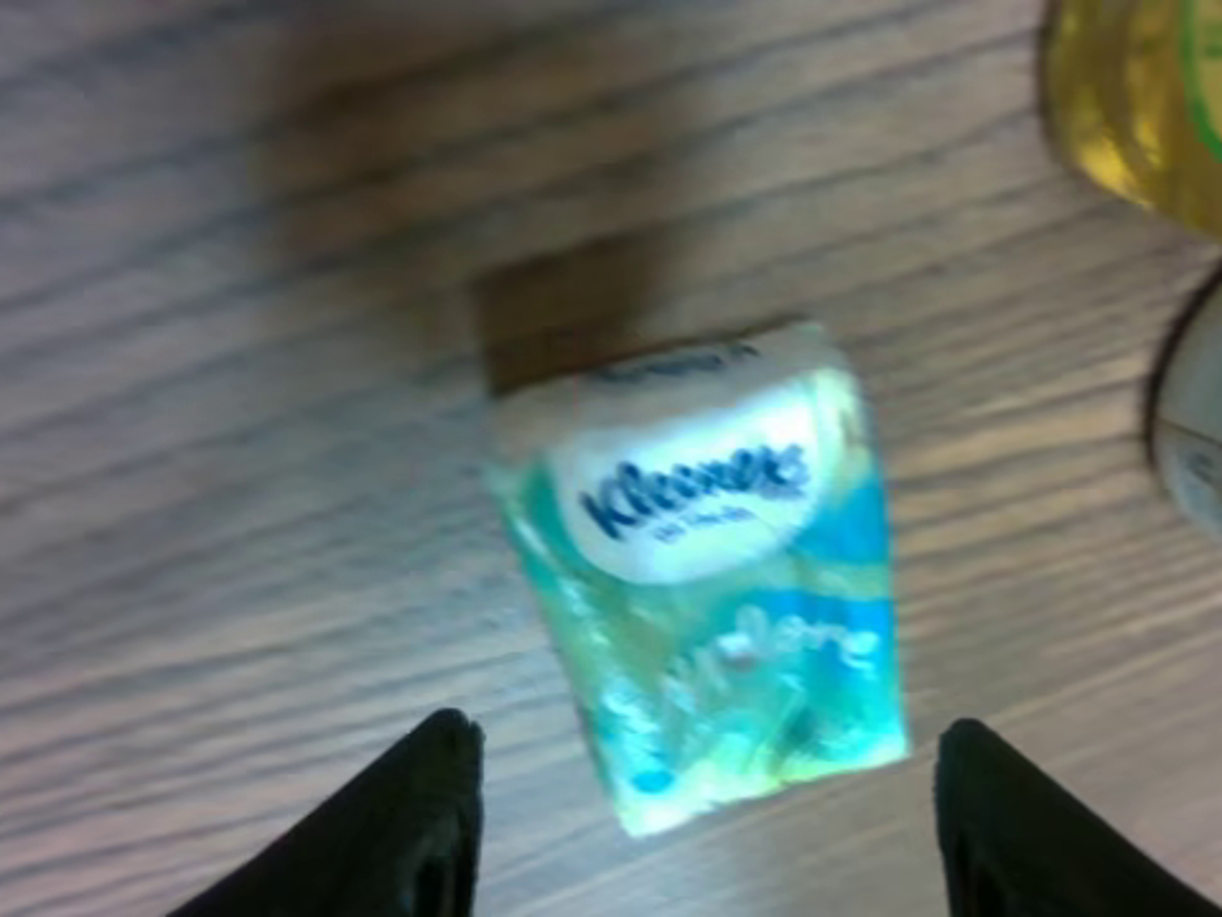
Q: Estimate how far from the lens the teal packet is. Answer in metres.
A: I'd say 0.108 meters.
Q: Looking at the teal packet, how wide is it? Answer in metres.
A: My estimate is 0.050 meters.
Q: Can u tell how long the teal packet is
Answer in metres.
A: Estimated 0.072 meters.
